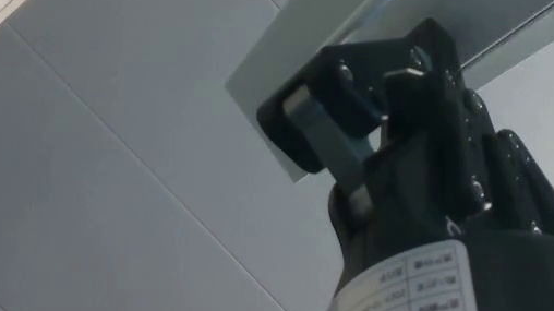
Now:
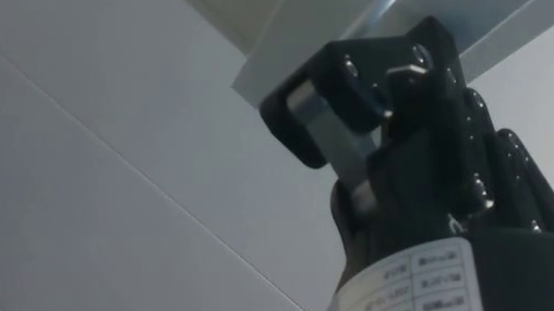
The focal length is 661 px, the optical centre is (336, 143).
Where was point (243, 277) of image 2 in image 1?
[239, 282]
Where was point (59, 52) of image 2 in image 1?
[82, 46]
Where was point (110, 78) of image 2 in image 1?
[130, 75]
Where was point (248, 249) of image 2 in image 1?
[247, 253]
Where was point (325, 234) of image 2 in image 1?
[324, 244]
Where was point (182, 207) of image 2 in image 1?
[186, 207]
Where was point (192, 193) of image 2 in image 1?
[197, 194]
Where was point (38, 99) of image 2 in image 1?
[55, 90]
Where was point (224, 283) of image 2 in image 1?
[219, 286]
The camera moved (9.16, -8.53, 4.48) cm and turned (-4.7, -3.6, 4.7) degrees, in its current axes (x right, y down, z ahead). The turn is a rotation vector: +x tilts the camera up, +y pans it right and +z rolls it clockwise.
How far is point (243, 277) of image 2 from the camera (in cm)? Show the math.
Match in image 1: (239, 282)
Lens distortion: small
Without the rotation = (239, 282) rotated by (4.7, 3.6, -4.7) degrees = (291, 231)
Shift in x = 291 − 243 = 48 px
Pixels from centre = 291 − 336 = -45 px
Depth = (focal length × move right − pixels from centre × move ahead) ÷ shift = (661 × 9.16 − (-45) × 4.48) ÷ 48 = (6054.76 − (-201.6)) ÷ 48 = 6256.36 ÷ 48 = 130.3 cm
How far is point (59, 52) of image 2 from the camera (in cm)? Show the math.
Match in image 1: (82, 46)
Lens distortion: small
Without the rotation = (82, 46) rotated by (4.7, 3.6, -4.7) degrees = (116, 12)
Shift in x = 116 − 59 = 57 px
Pixels from centre = 116 − 336 = -220 px
Depth = (focal length × move right − pixels from centre × move ahead) ÷ shift = (661 × 9.16 − (-220) × 4.48) ÷ 57 = (6054.76 − (-985.6)) ÷ 57 = 7040.36 ÷ 57 = 123.5 cm
